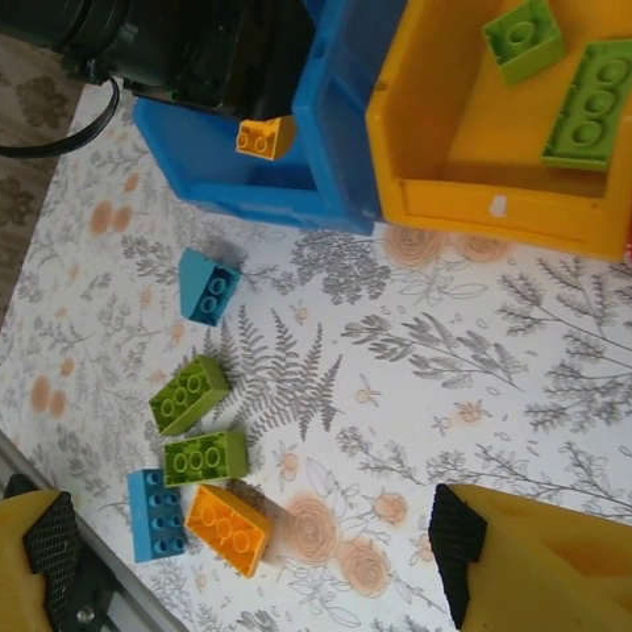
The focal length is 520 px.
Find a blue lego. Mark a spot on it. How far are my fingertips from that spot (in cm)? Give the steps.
Where the fingertips would meet: at (253, 511), depth ≈ 9.3 cm
Blue lego: at (154, 506), depth ≈ 37.5 cm
Forward = object depth − fingertip depth = 37.5 − 9.3 = 28.2 cm
Right of the fingertips ≈ -6.9 cm
Down from the fingertips ≈ 10.4 cm
Straight-line distance = √(forward² + right² + down²) = √(28.2² + (-6.9)² + 10.4²) = 30.8 cm
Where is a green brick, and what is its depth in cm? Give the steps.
Position in the image: (581, 144)
Edges: (573, 168), (613, 41)
Size in the image = √((613 − 573)² + (168 − 41)²) = 133 px
Physical size ≈ 6.7 cm
Distance = focal length × physical size ÷ size in the image = 520 × 6.7 ÷ 133 = 26.2 cm
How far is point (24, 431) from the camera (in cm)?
56.8
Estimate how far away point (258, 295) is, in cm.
38.8
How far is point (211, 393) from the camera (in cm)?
37.0
